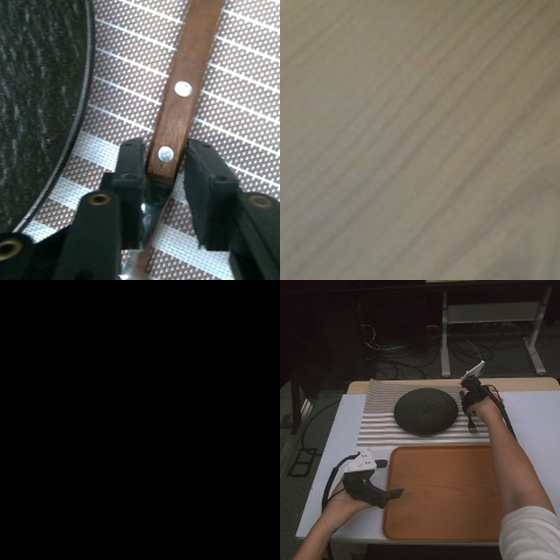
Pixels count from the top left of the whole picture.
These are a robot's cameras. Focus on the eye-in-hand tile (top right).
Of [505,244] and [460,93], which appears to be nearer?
[505,244]

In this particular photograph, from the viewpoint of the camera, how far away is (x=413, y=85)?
210 mm

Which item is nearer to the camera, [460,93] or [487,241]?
[487,241]

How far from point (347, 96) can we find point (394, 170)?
3.6 cm

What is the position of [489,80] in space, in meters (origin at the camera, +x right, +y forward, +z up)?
(0.026, 0.217, 0.022)

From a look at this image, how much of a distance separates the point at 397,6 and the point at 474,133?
0.072m

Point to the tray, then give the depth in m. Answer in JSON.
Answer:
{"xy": [550, 101], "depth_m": 0.214}

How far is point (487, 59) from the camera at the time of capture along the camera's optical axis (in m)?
0.224

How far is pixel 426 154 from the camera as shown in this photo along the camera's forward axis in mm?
190

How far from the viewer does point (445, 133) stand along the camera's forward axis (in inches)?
7.77

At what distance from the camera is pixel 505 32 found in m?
0.237

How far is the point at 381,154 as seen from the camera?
0.187 m

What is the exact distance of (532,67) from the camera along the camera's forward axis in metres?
0.225

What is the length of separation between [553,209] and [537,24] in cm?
9.3

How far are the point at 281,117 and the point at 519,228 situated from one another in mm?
86

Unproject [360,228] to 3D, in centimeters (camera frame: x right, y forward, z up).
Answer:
(-1.8, 16.8, -2.6)

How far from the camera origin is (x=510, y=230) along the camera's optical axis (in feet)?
0.574
